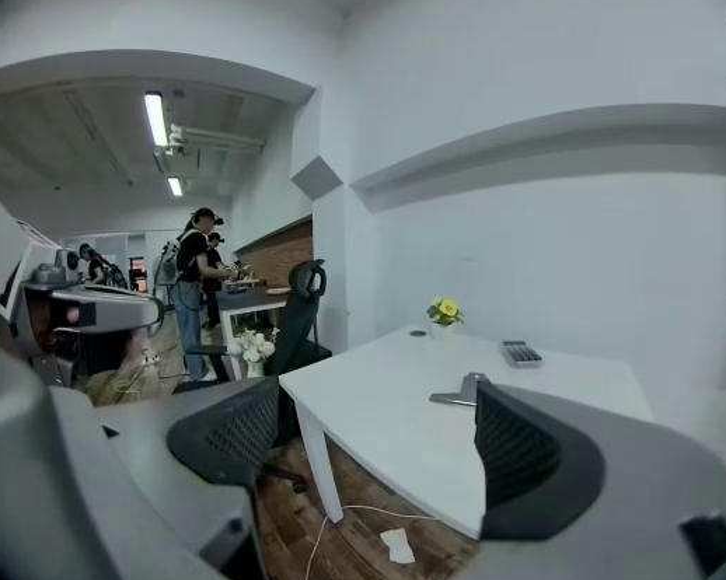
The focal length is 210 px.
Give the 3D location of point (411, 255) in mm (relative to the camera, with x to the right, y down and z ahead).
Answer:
(245, -174, 1039)

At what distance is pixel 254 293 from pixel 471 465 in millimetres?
2376

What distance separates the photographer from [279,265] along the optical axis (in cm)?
268.1

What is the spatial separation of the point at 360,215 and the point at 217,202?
5.57 m

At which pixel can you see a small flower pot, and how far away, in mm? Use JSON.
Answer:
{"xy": [446, 313], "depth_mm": 654}

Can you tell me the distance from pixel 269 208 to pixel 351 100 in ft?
5.88

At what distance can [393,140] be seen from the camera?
81.5 centimetres

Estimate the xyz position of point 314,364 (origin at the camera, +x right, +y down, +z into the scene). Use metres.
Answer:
(-0.145, 0.223, 0.609)

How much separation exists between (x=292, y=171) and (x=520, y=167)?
1300 millimetres

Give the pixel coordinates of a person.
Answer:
[194,268]

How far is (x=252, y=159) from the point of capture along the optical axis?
3.16 m

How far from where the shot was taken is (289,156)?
191.2 cm

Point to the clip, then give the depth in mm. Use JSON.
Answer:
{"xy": [464, 394], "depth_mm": 388}

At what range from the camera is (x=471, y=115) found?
53.4 centimetres

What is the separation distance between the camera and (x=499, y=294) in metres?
0.72

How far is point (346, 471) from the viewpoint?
2.957 ft

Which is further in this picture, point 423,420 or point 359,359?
point 359,359

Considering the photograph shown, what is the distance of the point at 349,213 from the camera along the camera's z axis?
1.14 meters

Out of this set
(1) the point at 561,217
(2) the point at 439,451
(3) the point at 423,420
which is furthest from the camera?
(1) the point at 561,217
